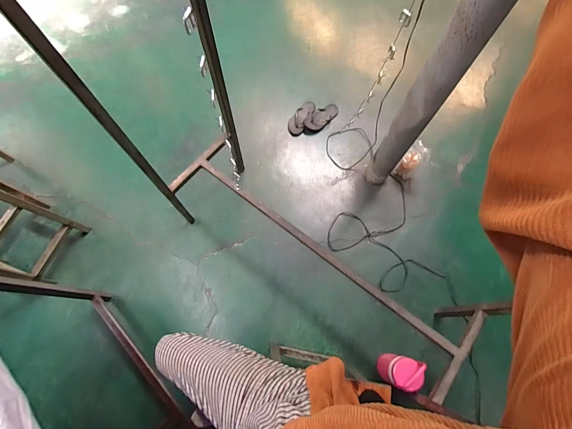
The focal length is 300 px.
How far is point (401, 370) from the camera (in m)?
1.099
